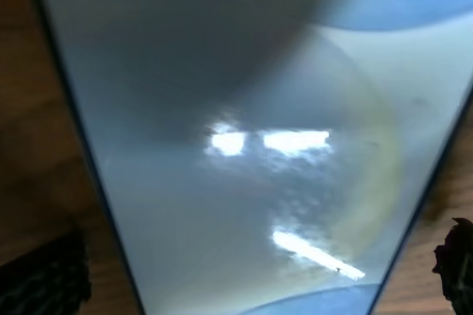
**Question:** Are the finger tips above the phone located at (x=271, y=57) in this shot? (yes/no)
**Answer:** no

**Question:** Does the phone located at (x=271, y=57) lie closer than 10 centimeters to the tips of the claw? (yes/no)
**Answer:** yes

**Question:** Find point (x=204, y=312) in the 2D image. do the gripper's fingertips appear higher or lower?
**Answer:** higher

